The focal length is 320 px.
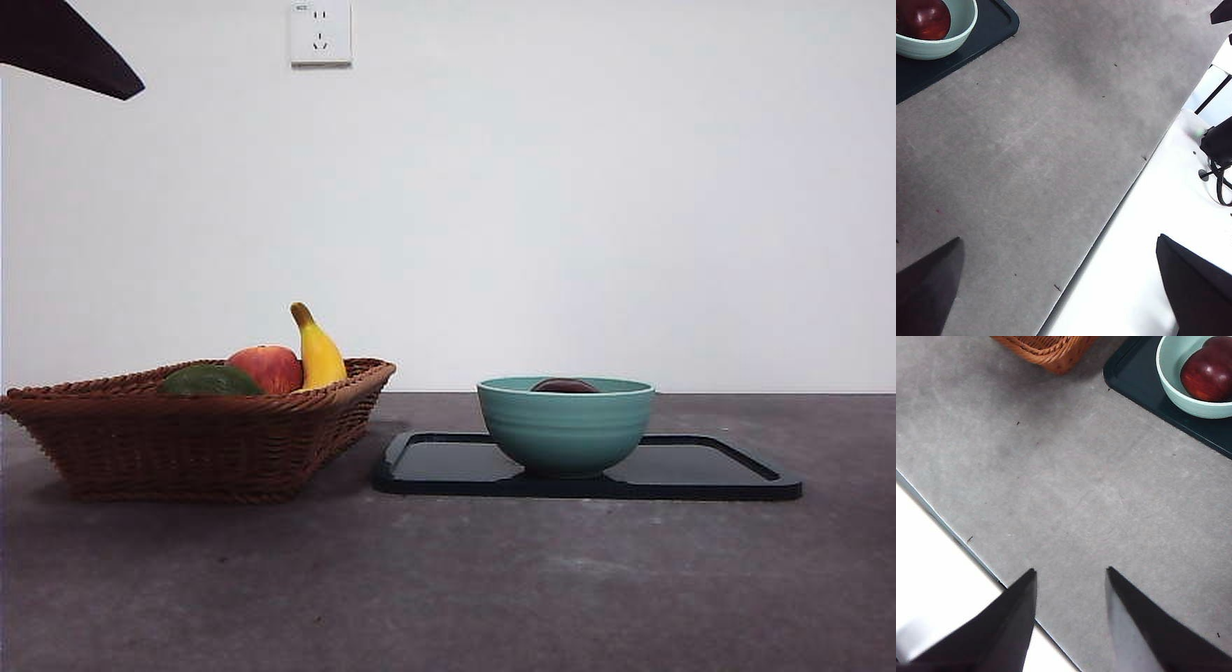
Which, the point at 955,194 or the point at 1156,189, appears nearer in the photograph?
the point at 955,194

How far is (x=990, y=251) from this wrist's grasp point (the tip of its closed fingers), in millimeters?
207

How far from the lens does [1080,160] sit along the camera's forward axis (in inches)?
15.77

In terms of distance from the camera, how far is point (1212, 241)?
17.22 inches

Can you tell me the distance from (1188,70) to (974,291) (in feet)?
1.687

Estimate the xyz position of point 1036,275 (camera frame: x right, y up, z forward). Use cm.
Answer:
(-2.8, -10.8, 32.0)

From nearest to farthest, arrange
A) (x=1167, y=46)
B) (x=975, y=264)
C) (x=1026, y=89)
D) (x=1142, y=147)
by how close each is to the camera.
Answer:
(x=975, y=264)
(x=1026, y=89)
(x=1142, y=147)
(x=1167, y=46)

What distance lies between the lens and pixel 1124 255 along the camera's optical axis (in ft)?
1.220

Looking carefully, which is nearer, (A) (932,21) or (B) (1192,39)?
(A) (932,21)

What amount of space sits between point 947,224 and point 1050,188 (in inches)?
4.68

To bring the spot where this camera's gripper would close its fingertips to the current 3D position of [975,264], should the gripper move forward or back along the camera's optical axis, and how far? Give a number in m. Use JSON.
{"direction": "forward", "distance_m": 0.177}

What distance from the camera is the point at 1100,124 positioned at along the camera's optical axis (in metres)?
0.440

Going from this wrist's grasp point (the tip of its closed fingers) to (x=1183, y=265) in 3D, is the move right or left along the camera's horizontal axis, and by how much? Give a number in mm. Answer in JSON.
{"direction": "right", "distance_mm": 36}

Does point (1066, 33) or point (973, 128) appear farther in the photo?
point (1066, 33)

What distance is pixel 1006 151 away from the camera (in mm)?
361

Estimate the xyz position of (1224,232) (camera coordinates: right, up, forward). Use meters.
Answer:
(0.226, -0.091, 0.454)

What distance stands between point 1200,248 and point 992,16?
415mm

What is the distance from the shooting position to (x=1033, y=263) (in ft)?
1.062

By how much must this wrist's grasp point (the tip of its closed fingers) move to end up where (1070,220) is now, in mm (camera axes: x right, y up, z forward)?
(7, -30, 237)

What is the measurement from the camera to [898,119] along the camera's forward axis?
324mm

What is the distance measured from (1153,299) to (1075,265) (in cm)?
10.2

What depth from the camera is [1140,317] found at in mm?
348

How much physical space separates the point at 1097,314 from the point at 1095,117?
24.8 cm

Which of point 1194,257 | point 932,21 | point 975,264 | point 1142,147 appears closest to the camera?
point 1194,257

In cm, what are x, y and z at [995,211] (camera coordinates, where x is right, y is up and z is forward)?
(-7.1, -4.5, 32.9)

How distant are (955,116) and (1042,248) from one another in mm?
174

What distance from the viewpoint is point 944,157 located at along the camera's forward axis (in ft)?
1.076
